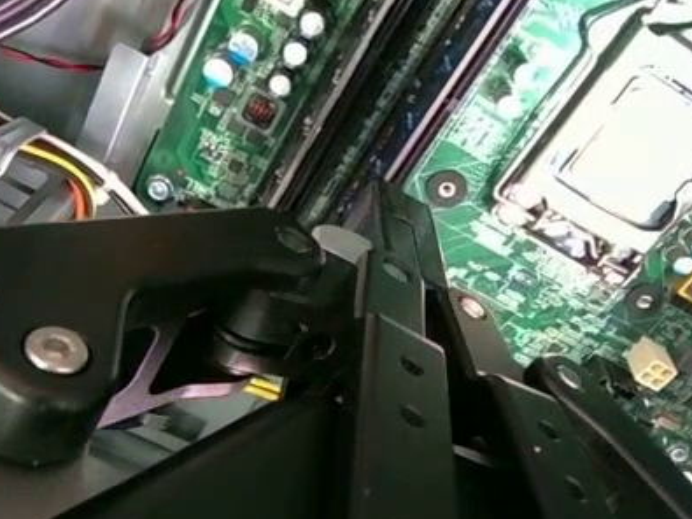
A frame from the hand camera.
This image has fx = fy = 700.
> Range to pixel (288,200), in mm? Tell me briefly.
It's 202 mm away.
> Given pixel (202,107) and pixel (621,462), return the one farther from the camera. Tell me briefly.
Pixel (202,107) is the more distant one.
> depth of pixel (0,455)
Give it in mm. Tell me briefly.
About 69 mm.
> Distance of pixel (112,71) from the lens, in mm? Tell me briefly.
I'd say 196 mm.
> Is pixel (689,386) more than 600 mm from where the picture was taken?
no
